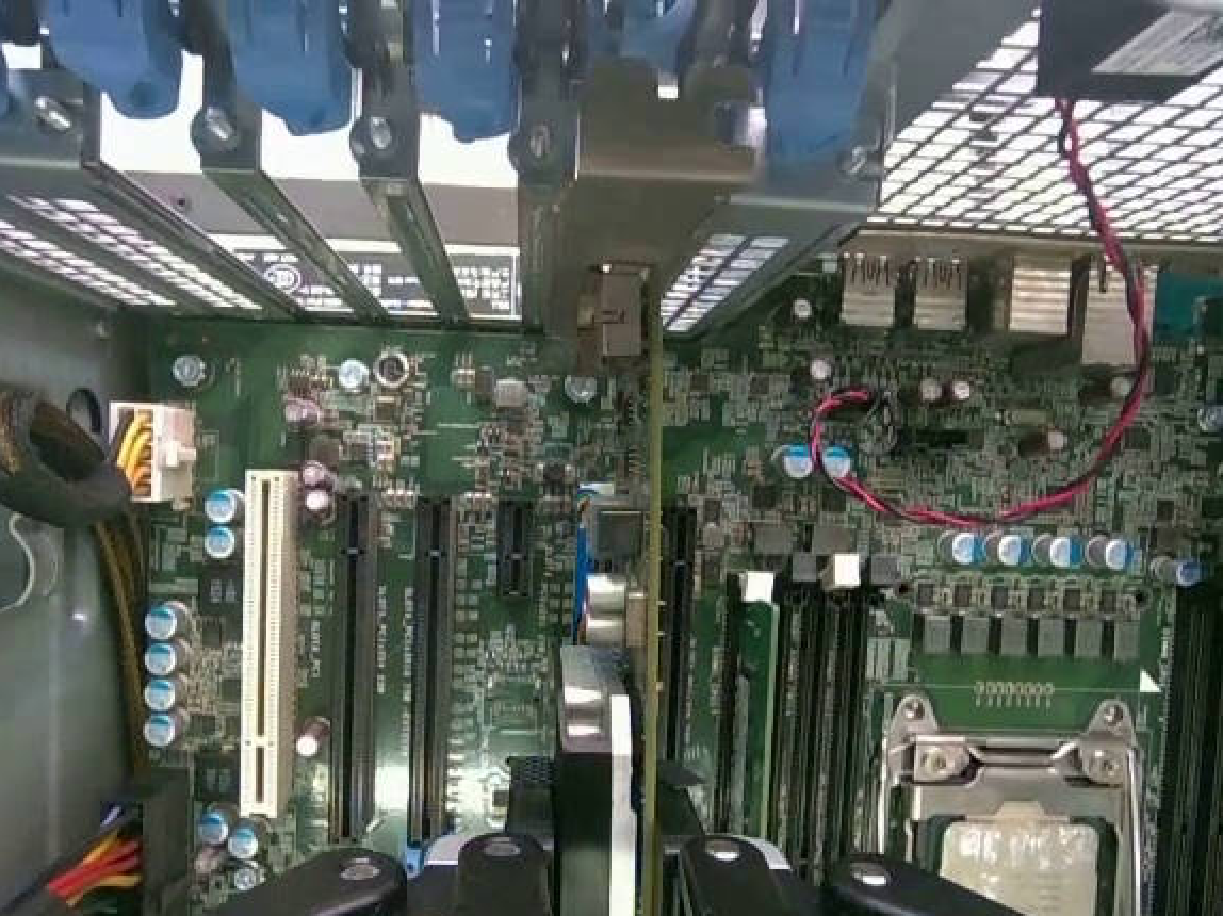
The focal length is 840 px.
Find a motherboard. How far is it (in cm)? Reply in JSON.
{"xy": [412, 520], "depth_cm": 21.8}
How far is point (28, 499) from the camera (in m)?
0.154
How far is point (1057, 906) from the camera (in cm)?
22.2
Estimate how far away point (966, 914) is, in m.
0.091
